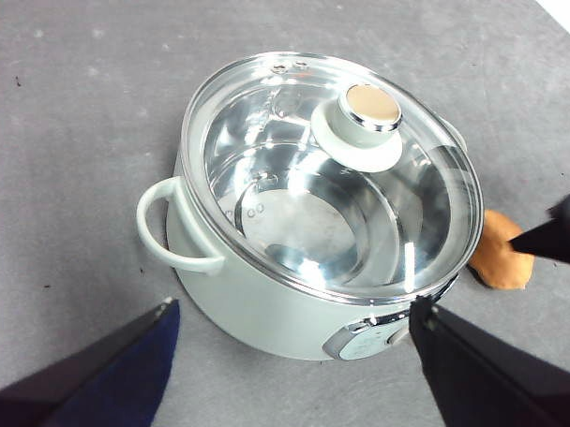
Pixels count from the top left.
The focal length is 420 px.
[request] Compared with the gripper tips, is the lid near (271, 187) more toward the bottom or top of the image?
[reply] top
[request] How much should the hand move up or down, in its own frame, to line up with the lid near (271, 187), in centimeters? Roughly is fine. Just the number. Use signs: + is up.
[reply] -4
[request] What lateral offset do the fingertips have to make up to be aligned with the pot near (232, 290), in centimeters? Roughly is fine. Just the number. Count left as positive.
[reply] +4
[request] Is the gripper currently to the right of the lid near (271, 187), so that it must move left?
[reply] yes
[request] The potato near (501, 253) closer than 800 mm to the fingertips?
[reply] yes
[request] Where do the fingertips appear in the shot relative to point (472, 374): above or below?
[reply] above
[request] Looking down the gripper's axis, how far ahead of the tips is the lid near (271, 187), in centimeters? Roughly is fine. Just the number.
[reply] 31
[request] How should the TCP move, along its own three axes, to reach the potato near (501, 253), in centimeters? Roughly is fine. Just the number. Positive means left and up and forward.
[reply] (-22, -11, +30)
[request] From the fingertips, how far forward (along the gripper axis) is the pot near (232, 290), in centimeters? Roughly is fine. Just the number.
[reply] 14
